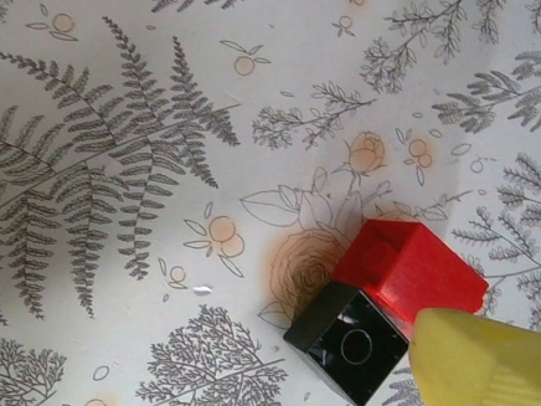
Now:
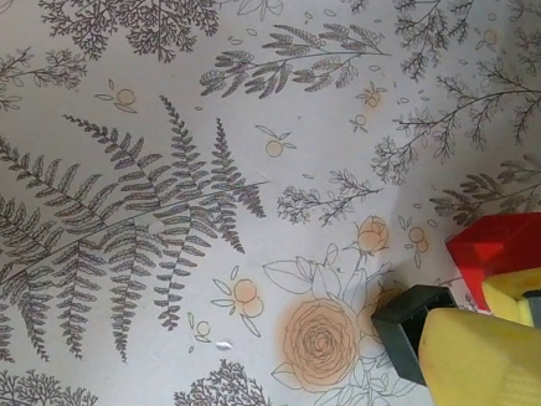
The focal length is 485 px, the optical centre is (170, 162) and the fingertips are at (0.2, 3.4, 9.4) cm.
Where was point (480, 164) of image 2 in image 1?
[491, 60]
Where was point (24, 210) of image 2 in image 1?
out of view
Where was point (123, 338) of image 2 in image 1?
[88, 293]
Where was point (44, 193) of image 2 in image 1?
out of view
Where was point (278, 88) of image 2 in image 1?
out of view
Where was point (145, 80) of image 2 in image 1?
[84, 0]
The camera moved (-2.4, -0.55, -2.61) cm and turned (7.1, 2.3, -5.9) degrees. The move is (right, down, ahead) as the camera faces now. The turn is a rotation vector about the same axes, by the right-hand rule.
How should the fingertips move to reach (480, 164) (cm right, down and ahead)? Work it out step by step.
Match in image 1: (491, 60)
Lens distortion: small
With the camera's turn undone = (491, 60) rotated by (-7.1, -2.3, 5.9) degrees = (465, 154)
Disparity in x = 465 - 480 = -15 px
Pixels from centre = 465 - 170 = 295 px
Depth = (focal length * move right - pixels from centre * move ahead) / disparity = (485 * (-2.4) - 295 * (-2.61)) / (-15) = (-1164 - (-769.95)) / (-15) = -394.05 / (-15) = 26.3 cm
Right of the camera ~ 17.0 cm
Down from the camera ~ 0.1 cm
From the fingertips = (right, down, depth) - fingertips = (17.0, 0.1, 26.3) - (0.2, 3.4, 9.4) = (16.8, -3.3, 16.9) cm
Is that point where the fingertips would close? no
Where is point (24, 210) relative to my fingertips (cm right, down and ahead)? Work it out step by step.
Match in image 1: out of view, so can't triangulate
Depth ~ 19.3 cm
Right of the camera = (x - centre x) * depth / focal length = (24 - 170) * 19.3 / 485 = -5.8 cm
Down from the camera = (y - centre y) * depth / focal length = (210 - 162) * 19.3 / 485 = 1.9 cm
From the fingertips = (right, down, depth) - fingertips = (-5.8, 1.9, 19.3) - (0.2, 3.4, 9.4) = (-6.0, -1.5, 9.9) cm
Is that point where the fingertips would close? no
